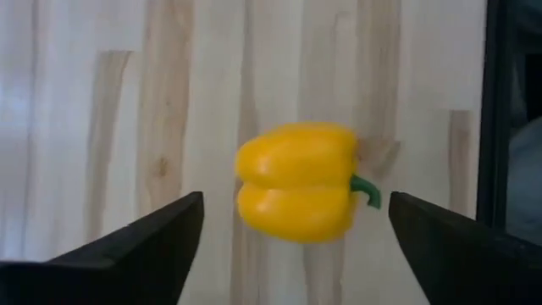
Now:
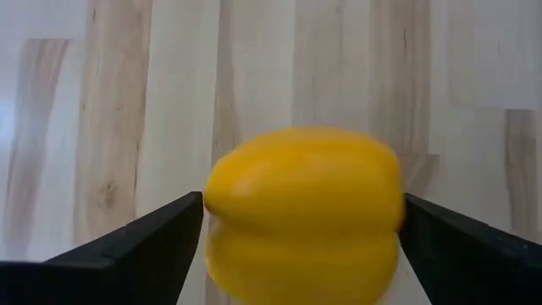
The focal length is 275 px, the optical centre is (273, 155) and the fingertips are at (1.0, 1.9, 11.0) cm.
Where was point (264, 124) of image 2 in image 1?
[276, 117]
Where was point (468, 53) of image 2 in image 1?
[427, 66]
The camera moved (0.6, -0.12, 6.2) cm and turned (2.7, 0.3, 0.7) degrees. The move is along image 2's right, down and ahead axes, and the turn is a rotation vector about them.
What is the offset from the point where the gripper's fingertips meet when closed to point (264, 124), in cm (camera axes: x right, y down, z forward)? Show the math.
Same point in image 1: (276, 117)
Lens distortion: small
Without the rotation = (276, 117) rotated by (-2.7, -0.3, -0.7) degrees = (274, 130)
Parallax in x = 274 - 264 = 10 px
Pixels from centre = 274 - 273 = 1 px
Depth = (focal length · move right - pixels from centre · move ahead) / parallax = (275 · 0.6 - 1 · 6.2) / 10 = (165 - 6.2) / 10 = 158.8 / 10 = 15.9 cm
Right of the camera = (x - centre x) · depth / focal length = (264 - 273) · 15.9 / 275 = -0.5 cm
Down from the camera = (y - centre y) · depth / focal length = (124 - 155) · 15.9 / 275 = -1.8 cm
Offset = (right, down, depth) - fingertips = (-0.5, -1.8, 15.9) - (1.0, 1.9, 11.0) = (-1.5, -3.7, 4.9) cm
Between the fingers? no
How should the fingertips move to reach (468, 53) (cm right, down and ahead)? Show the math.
Same point in image 1: (427, 66)
Lens distortion: small
Without the rotation = (427, 66) rotated by (-2.7, -0.3, -0.7) degrees = (422, 79)
Parallax in x = 422 - 468 = -46 px
Pixels from centre = 422 - 273 = 149 px
Depth = (focal length · move right - pixels from centre · move ahead) / parallax = (275 · 0.6 - 149 · 6.2) / (-46) = (165 - 923.8) / (-46) = -758.8 / (-46) = 16.5 cm
Right of the camera ≈ 11.9 cm
Down from the camera ≈ -6.2 cm
Offset = (right, down, depth) - fingertips = (11.9, -6.2, 16.5) - (1.0, 1.9, 11.0) = (10.9, -8.1, 5.5) cm
Between the fingers? no
